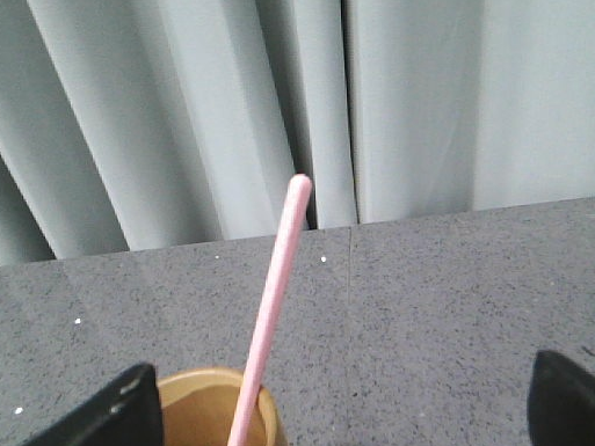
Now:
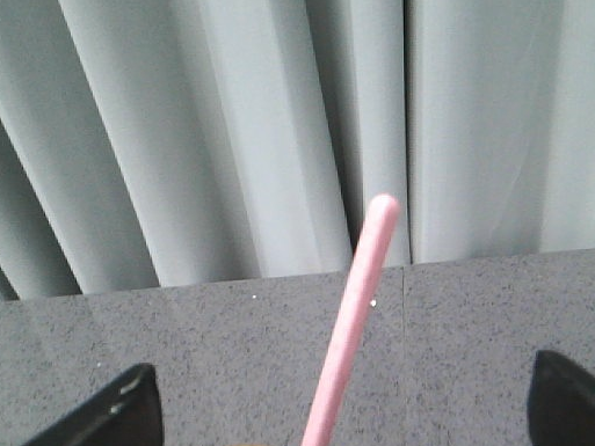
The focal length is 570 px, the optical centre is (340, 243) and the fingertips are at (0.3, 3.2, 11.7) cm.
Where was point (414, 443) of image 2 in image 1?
[354, 372]
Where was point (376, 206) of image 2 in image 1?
[294, 183]
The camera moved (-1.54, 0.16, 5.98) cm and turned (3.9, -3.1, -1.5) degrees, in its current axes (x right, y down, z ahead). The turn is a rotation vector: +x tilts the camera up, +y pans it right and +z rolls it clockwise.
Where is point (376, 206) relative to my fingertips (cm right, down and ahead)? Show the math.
Same point in image 1: (294, 183)
Lens distortion: small
Without the rotation = (294, 183) rotated by (-3.9, 3.1, 1.5) degrees = (326, 221)
Disparity in x = 326 - 376 = -50 px
Pixels from centre = 326 - 340 = -14 px
Depth = (focal length · move right - pixels from centre · move ahead) / disparity = (570 · (-1.54) - (-14) · 5.98) / (-50) = (-877.8 - (-83.72)) / (-50) = -794.08 / (-50) = 15.9 cm
Right of the camera = (x - centre x) · depth / focal length = (376 - 340) · 15.9 / 570 = 1.0 cm
Down from the camera = (y - centre y) · depth / focal length = (206 - 243) · 15.9 / 570 = -1.0 cm
From the fingertips = (right, down, depth) - fingertips = (1.0, -1.0, 15.9) - (0.3, 3.2, 11.7) = (0.7, -4.2, 4.2) cm
Between the fingers? no
